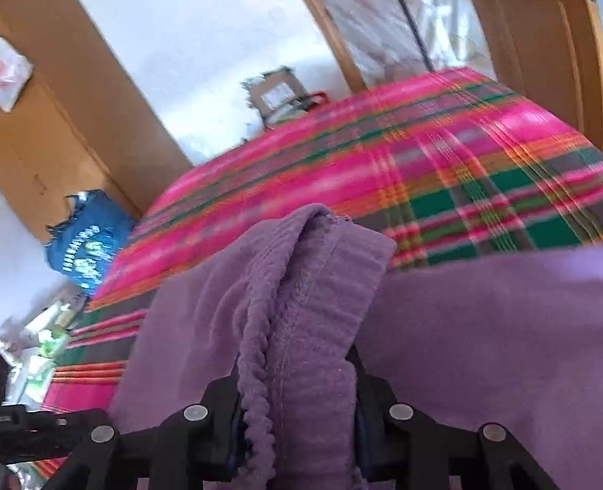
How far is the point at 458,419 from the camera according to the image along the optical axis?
0.111m

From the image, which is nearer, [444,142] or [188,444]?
[188,444]

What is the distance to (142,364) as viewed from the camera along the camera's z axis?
0.226 meters

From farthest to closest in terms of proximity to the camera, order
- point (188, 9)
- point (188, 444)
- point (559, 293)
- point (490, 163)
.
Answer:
point (188, 9) → point (490, 163) → point (559, 293) → point (188, 444)

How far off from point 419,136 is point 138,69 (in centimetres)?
158.2

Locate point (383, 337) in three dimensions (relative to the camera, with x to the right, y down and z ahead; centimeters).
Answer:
(4.5, 4.9, 16.0)

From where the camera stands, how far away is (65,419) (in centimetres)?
15.2

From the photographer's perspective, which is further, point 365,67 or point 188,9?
point 365,67

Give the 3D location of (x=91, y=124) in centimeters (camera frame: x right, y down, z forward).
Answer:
(-86.9, -52.4, 103.6)

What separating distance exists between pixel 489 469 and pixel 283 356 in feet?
0.232

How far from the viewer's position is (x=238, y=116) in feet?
4.810

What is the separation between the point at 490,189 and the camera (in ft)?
0.744

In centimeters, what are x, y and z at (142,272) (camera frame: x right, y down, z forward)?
(-24.3, 3.9, 43.5)

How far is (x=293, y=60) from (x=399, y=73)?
0.608 metres

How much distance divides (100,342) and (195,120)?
1.407 m

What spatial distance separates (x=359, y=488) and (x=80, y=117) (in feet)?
4.690

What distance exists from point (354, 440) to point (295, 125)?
0.614m

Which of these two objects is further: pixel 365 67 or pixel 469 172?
pixel 365 67

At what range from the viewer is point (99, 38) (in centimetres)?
111.3

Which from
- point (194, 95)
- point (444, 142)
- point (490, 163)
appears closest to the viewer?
point (490, 163)

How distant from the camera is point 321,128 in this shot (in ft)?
1.726

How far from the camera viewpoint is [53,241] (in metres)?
0.747

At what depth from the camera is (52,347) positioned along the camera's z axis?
25.27 inches
